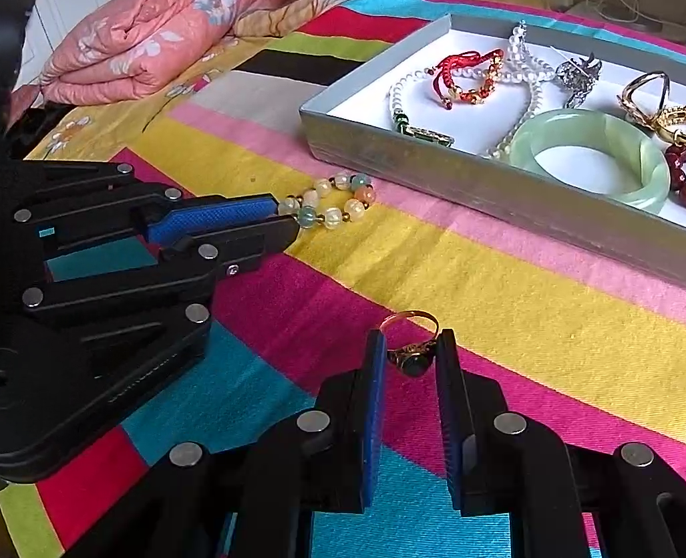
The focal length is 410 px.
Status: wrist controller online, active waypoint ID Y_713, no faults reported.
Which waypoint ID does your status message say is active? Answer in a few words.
Y_713
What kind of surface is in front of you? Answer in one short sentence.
It is a fabric surface with bright, multicoloured stripes.
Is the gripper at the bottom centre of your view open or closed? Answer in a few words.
Slightly open
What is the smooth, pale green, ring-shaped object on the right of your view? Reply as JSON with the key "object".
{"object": "bangle"}
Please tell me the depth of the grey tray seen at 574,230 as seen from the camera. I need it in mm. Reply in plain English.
Close to 138 millimeters.
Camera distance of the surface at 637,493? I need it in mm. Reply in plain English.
The depth is 49 millimeters.
